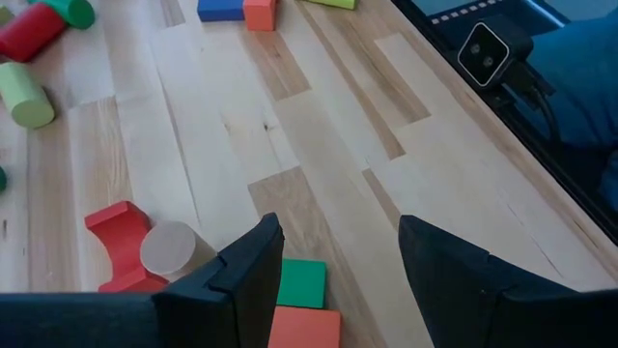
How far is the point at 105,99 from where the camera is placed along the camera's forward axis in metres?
0.30

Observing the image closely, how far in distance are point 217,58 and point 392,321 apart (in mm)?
292

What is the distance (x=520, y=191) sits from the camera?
24.8 centimetres

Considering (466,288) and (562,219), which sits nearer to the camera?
(466,288)

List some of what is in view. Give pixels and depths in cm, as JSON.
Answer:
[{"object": "green block", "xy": [301, 283], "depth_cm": 20.3}, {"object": "wooden cylinder", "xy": [173, 252], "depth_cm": 16.7}, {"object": "red arch", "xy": [115, 232], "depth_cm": 21.5}]

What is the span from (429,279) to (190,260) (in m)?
0.13

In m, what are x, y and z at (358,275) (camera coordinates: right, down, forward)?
(0.033, 0.069, 0.219)

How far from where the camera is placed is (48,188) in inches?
9.99

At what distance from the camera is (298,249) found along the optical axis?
228mm

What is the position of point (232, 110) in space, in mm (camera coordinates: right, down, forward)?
(-74, -62, 291)

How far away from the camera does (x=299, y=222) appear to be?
0.781 ft

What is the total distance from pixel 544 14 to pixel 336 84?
1.88 meters

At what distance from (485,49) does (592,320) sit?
0.946 feet

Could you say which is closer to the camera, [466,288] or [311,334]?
[466,288]

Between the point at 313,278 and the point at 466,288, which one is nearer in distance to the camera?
the point at 466,288

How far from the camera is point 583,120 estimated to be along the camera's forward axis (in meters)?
0.60

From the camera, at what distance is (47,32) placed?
32.6cm

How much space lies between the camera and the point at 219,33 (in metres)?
0.34
